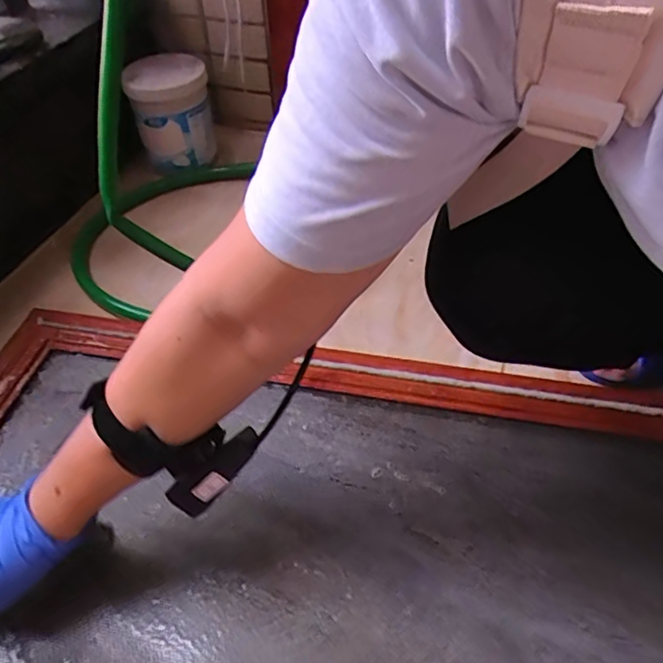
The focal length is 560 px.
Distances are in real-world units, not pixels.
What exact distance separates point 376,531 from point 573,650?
6.48 inches

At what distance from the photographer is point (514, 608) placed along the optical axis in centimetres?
42.8

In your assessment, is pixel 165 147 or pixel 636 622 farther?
pixel 165 147

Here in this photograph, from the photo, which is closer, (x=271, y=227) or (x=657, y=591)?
(x=271, y=227)

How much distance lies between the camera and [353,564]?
0.455 meters

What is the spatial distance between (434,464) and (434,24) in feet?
1.306

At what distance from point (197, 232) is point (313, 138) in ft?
1.870

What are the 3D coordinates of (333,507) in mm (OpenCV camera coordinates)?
(2, 153, 487)

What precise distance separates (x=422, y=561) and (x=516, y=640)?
85mm

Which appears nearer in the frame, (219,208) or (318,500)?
(318,500)

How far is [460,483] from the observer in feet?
1.621

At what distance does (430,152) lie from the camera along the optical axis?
0.213 meters

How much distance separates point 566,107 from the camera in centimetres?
19.3

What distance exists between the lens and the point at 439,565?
45.2 cm

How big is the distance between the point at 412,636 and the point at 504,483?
15.1 cm

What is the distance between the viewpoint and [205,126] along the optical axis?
816 mm

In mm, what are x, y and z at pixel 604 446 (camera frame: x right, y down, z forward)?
(250, 105, 516)

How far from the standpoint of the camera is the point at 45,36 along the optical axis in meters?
0.710

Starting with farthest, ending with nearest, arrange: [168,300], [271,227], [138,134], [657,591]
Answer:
[138,134] > [657,591] > [168,300] > [271,227]

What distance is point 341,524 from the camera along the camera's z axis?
0.475 meters

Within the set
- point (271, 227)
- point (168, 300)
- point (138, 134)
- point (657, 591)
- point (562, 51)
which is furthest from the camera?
point (138, 134)

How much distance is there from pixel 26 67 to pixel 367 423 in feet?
1.885

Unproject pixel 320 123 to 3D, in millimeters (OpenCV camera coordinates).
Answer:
(-4, -82, 221)
